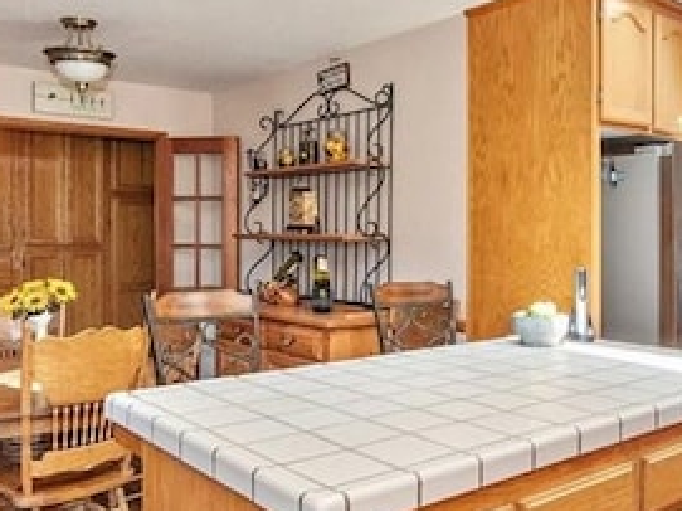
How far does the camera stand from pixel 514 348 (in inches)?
102

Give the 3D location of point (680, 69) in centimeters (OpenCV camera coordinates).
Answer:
(156, -86, 328)

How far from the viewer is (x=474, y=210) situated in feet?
11.6

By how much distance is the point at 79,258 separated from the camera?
582 cm

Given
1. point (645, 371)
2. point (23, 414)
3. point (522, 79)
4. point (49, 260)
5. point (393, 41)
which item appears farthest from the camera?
point (49, 260)

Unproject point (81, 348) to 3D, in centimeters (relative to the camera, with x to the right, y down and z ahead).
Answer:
(-85, 30, 264)

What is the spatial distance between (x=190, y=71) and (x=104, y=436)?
2.89 m

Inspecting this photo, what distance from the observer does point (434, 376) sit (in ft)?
6.98

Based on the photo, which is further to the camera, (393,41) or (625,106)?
(393,41)

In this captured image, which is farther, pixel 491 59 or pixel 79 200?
pixel 79 200

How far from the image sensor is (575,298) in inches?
112

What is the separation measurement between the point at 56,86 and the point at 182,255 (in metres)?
1.43

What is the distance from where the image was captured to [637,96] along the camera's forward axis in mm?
3062

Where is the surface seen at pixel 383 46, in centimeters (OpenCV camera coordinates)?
(25, -117, 413)

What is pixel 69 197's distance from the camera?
19.0ft

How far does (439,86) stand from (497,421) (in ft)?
8.13

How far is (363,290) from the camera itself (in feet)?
14.4

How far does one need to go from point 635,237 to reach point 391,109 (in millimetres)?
1559

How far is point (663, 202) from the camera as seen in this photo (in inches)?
122

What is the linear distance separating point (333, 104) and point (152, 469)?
3186 mm

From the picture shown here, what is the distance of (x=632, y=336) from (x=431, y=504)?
2125mm

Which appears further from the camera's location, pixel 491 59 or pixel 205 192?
pixel 205 192

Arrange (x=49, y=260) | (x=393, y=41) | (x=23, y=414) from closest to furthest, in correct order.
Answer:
1. (x=23, y=414)
2. (x=393, y=41)
3. (x=49, y=260)
